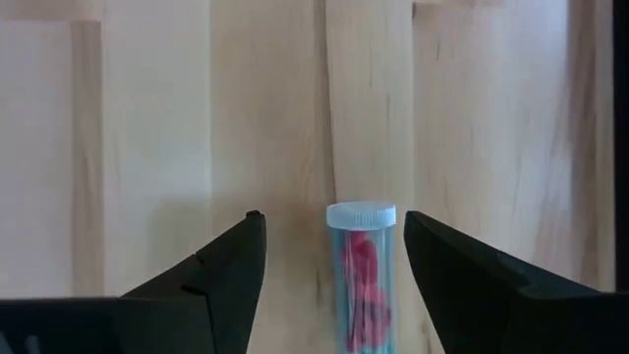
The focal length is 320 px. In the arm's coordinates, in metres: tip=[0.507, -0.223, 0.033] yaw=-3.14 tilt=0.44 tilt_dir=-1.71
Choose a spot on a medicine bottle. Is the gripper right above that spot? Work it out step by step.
Medicine bottle: at (361, 280)
Where the gripper would land: (337, 224)
Gap right in the image ≈ 0.009 m
Gap up in the image ≈ -0.021 m
Image right, in the arm's axes = (cos(yaw), sin(yaw)) = (cos(-3.14), sin(-3.14)) = (-1.000, -0.002)
Image up, in the arm's axes = (-sin(yaw), cos(yaw)) = (0.002, -1.000)
Move = gap right × image right + gap up × image up = 0.009 × (-1.000, -0.002) + (-0.021) × (0.002, -1.000) = (-0.009, 0.021) m
New position = tip + move = (0.507, -0.223) + (-0.009, 0.021) = (0.498, -0.202) m
Distance to move = √((-0.009)² + 0.021²) = 0.023 m
Lined up (within 0.02 m)? 0.023 ≥ 0.02, so no
